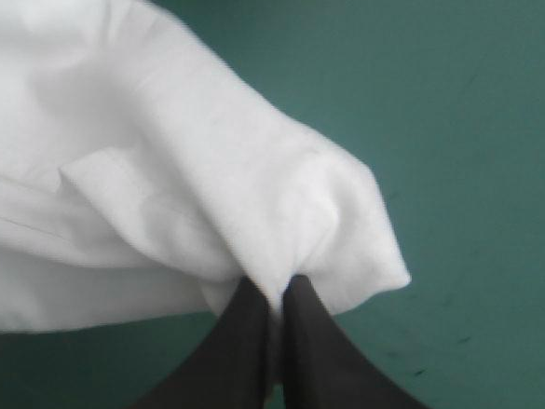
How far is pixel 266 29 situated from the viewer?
0.28 m

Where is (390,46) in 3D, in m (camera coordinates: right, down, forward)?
(0.072, -0.097, 0.280)

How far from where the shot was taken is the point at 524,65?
0.931 feet

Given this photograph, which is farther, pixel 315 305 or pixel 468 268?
pixel 468 268

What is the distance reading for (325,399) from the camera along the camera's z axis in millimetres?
69

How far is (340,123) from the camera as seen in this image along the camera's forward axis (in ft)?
0.91

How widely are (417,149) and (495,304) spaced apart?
0.345 feet

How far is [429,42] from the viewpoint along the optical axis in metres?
0.28

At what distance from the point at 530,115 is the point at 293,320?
0.26 metres

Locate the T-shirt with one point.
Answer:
(179, 171)

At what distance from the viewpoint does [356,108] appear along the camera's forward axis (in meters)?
0.28

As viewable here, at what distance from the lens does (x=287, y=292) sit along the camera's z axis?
0.355ft

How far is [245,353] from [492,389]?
0.26m

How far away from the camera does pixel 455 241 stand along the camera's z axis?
0.931ft

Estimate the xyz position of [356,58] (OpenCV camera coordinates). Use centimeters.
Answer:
(5.1, -8.9, 27.9)

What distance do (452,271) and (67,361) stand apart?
0.762ft

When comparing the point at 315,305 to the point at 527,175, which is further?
the point at 527,175
